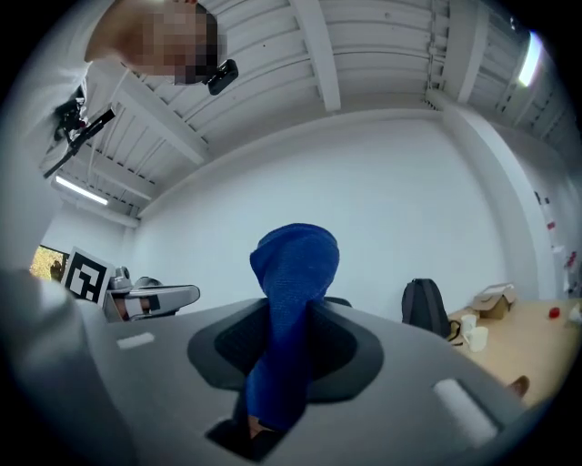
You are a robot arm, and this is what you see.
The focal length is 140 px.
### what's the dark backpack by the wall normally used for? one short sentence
It's used for carrying personal belongings on your back.

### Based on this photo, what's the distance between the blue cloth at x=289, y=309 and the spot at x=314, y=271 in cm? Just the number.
3.4

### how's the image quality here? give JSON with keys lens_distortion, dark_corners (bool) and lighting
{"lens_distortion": "strong fisheye", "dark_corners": true, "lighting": "bright indoor ceiling lights"}

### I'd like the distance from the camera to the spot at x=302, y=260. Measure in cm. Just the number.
10.2

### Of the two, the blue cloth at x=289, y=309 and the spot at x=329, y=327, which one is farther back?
blue cloth at x=289, y=309

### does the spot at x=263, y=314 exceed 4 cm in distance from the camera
yep

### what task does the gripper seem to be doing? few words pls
Picking up or handling a blue cloth

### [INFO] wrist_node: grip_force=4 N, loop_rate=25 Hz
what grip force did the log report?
4 N

